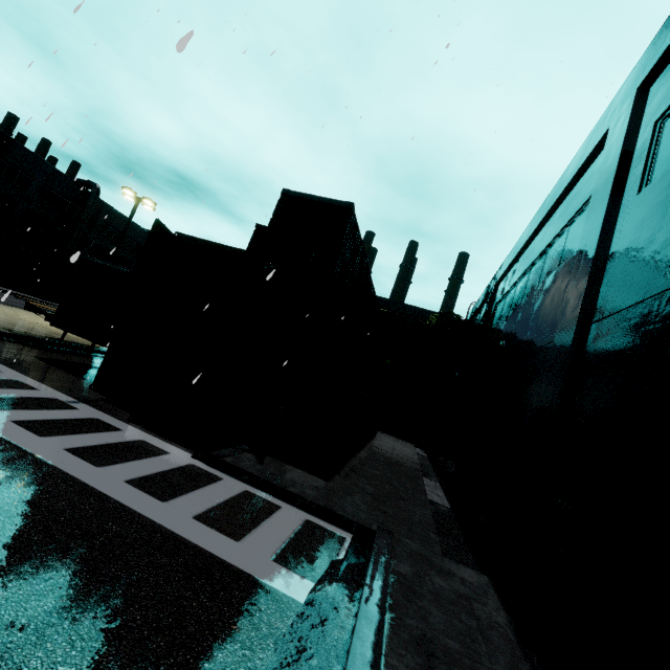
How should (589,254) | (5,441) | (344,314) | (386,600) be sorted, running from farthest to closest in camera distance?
(344,314), (589,254), (5,441), (386,600)

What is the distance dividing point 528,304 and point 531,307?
510mm

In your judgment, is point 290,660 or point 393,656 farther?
point 393,656

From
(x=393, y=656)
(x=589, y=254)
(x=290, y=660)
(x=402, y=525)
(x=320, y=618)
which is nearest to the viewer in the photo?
(x=290, y=660)

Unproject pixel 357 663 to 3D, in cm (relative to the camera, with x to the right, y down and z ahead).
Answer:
(21, 312, 318)

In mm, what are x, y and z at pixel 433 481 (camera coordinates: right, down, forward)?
(4370, 6451, 14797)

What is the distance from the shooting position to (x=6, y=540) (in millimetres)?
3523

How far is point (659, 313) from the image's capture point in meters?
4.23

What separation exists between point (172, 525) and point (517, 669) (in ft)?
15.6

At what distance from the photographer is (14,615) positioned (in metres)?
2.79

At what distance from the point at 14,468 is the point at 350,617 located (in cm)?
511

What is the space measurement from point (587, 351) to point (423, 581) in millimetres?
4668

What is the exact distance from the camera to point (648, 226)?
5.10m

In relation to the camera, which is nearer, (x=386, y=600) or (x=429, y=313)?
(x=386, y=600)

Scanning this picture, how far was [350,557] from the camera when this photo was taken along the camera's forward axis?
5.59 metres

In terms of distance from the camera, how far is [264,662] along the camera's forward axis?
3186 mm

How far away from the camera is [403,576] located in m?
5.18

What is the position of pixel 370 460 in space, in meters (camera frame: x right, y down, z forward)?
(1.43, 5.09, 13.63)

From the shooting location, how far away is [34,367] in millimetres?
10523

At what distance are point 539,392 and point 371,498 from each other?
477cm

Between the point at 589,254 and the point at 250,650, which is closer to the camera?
the point at 250,650

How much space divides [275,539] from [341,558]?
1160 millimetres

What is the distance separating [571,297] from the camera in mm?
6645
